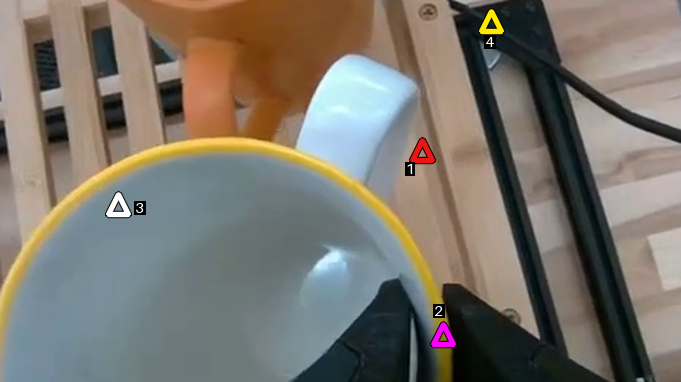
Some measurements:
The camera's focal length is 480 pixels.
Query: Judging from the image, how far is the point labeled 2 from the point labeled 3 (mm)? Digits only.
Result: 73
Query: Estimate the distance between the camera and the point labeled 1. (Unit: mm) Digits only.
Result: 202
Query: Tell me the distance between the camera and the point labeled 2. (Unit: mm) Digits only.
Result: 84
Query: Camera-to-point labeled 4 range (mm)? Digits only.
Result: 375
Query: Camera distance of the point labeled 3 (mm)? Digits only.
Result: 106
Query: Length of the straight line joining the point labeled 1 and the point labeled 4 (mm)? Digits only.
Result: 225
